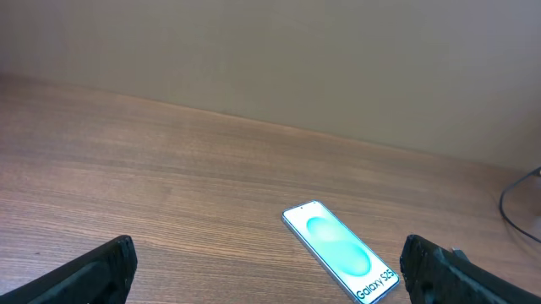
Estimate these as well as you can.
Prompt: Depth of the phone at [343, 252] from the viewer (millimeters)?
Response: Around 328 mm.

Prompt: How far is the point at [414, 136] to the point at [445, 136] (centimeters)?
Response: My estimate is 8 cm.

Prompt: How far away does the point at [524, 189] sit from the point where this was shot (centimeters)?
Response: Approximately 62 cm.

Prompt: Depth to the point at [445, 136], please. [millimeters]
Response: 659 mm or so.

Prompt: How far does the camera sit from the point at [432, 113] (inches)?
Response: Depth: 25 in.

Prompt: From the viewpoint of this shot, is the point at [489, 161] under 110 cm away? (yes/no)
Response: yes

